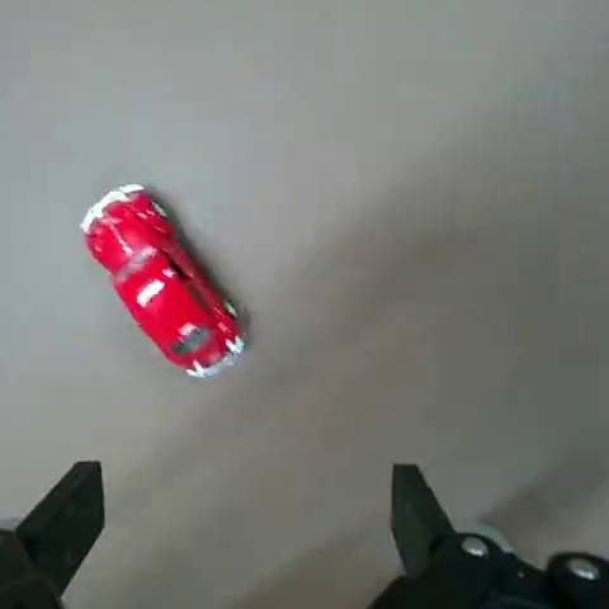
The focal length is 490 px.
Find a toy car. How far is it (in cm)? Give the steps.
Pixel: (164, 286)
Edge pixels: (102, 198), (221, 366)
Apparent span = √((221 - 102)² + (366 - 198)²) = 206 px
True span ≈ 11.4 cm
Depth = focal length · true span / apparent span = 490 · 11.4 / 206 = 27.1 cm
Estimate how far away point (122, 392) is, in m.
0.305
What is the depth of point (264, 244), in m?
0.282
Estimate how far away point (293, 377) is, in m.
0.296
